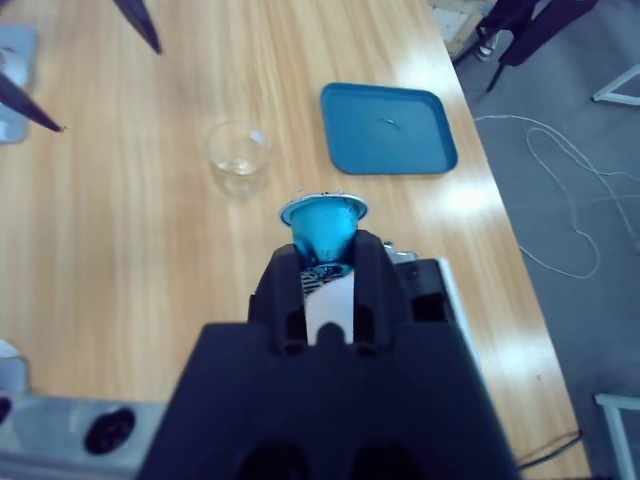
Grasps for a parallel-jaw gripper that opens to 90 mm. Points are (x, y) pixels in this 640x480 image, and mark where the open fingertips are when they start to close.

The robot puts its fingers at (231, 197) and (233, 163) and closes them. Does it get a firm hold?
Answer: Yes

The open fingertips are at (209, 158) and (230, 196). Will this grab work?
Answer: Yes

